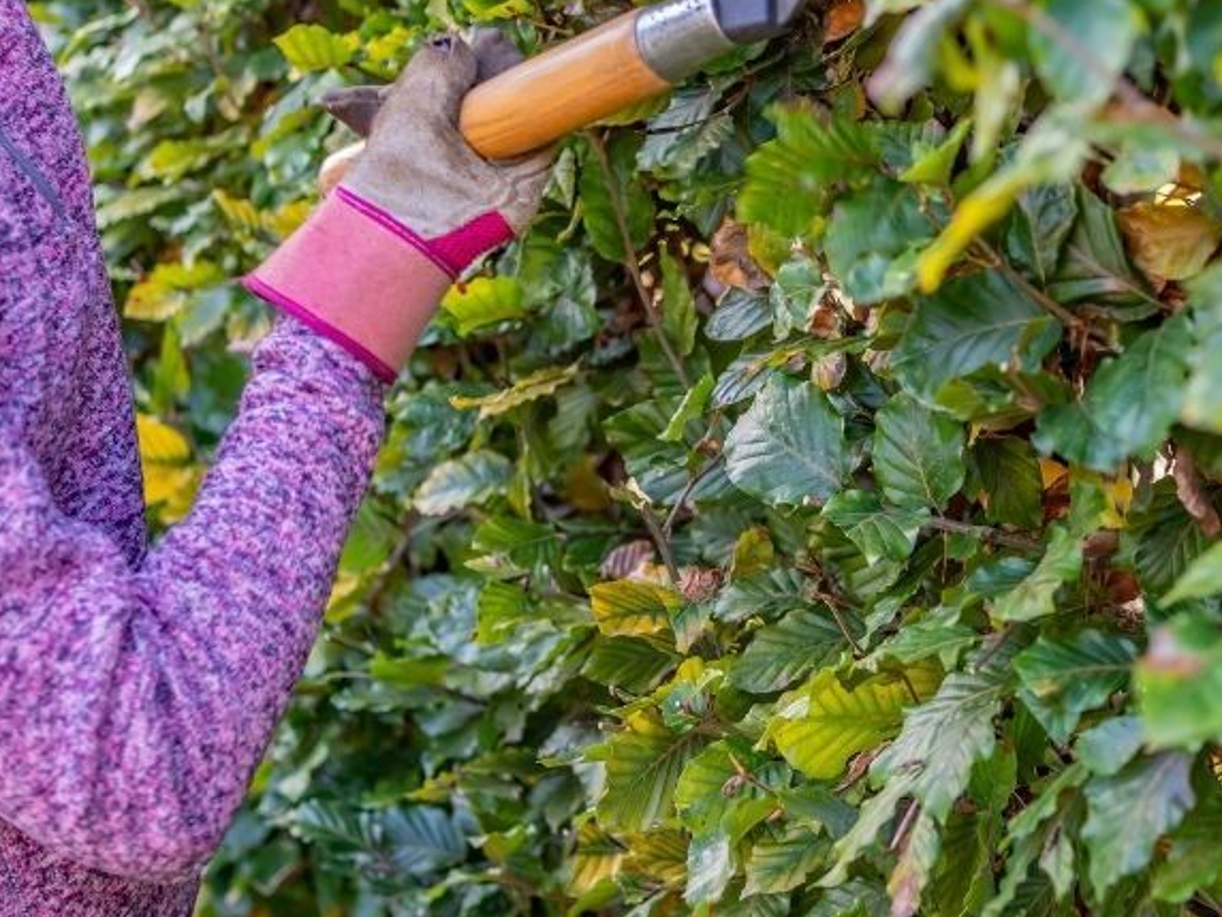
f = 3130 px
What's the camera's distance to the gardening glove at (404,212)? Answer: 1.85 meters.
